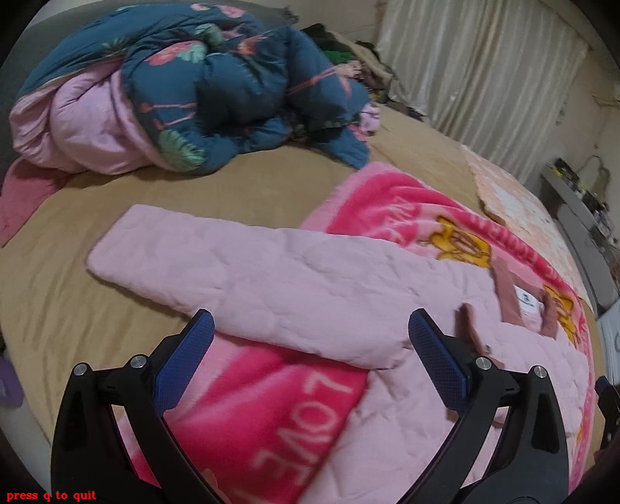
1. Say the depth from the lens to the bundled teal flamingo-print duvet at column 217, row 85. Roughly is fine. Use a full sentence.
The bundled teal flamingo-print duvet at column 217, row 85 appears at a camera distance of 0.40 m.
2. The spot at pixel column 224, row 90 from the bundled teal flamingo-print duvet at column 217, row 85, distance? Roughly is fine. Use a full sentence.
Going straight from the spot at pixel column 224, row 90 to the bundled teal flamingo-print duvet at column 217, row 85 covers 0.02 m.
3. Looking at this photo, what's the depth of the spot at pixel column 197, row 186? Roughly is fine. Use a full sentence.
The distance between the lens and the spot at pixel column 197, row 186 is 0.43 m.
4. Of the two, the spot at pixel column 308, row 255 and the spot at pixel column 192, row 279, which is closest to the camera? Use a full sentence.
The nearer to the camera, of the spot at pixel column 308, row 255 and the spot at pixel column 192, row 279, is the spot at pixel column 192, row 279.
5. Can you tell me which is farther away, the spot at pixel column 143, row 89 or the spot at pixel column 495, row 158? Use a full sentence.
Of the spot at pixel column 143, row 89 and the spot at pixel column 495, row 158, the more remote from the camera is the spot at pixel column 495, row 158.
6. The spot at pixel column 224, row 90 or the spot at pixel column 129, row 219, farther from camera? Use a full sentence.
Between the spot at pixel column 224, row 90 and the spot at pixel column 129, row 219, the one lying at greater depth is the spot at pixel column 224, row 90.
